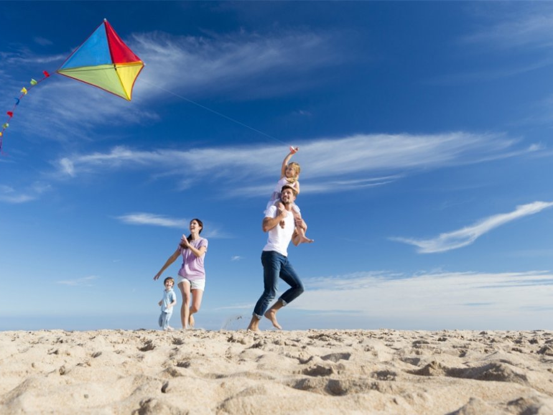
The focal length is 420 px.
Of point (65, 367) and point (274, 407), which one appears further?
point (65, 367)

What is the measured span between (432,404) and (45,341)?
14.9 ft

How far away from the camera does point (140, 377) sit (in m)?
2.74

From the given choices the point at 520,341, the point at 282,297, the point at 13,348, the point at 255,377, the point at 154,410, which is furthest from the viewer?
the point at 282,297

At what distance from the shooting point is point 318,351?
3973 mm

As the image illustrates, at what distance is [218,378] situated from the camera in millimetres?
2802

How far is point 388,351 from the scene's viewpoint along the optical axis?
13.1 feet

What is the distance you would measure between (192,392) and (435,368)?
5.41ft

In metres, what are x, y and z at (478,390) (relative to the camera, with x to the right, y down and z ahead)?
(1.12, 1.01, 2.31)

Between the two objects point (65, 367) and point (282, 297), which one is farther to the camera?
point (282, 297)

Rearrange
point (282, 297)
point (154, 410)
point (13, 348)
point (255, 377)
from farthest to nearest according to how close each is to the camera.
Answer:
point (282, 297) > point (13, 348) > point (255, 377) > point (154, 410)

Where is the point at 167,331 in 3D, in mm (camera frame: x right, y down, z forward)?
(-1619, 1843, 6242)

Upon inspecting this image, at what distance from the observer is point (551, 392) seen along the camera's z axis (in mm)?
2289

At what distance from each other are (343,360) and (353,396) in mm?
939

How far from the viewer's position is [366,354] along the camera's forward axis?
368cm

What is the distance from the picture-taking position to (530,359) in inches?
134

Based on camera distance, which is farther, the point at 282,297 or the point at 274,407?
the point at 282,297

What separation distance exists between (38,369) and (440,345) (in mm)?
3776

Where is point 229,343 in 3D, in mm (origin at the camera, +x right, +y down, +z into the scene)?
(-503, 1465, 4542)

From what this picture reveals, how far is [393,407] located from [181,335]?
3.82 meters

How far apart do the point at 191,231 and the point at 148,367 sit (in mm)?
4457

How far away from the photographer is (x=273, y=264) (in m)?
5.94

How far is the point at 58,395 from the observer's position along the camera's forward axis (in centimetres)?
238
